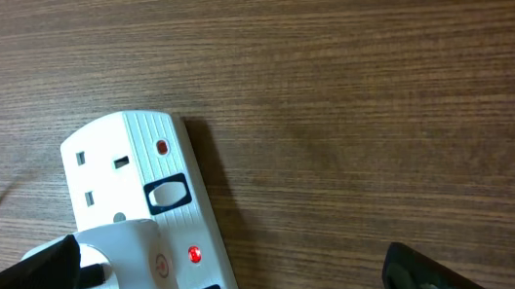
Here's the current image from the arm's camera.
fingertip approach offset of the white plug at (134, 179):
6.1 cm
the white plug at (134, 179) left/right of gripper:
left
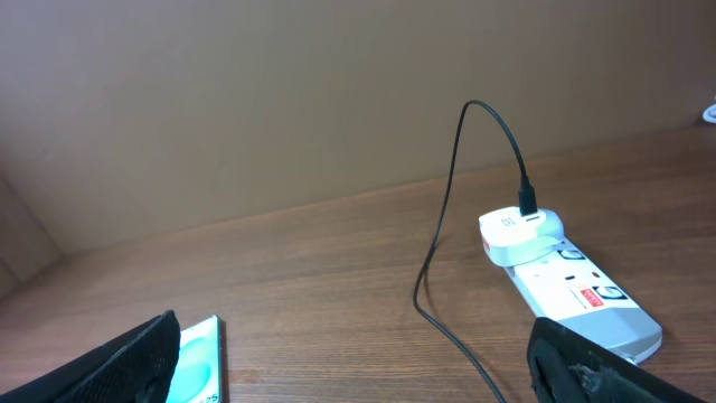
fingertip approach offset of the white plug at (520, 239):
20.6 cm
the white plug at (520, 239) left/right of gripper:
right
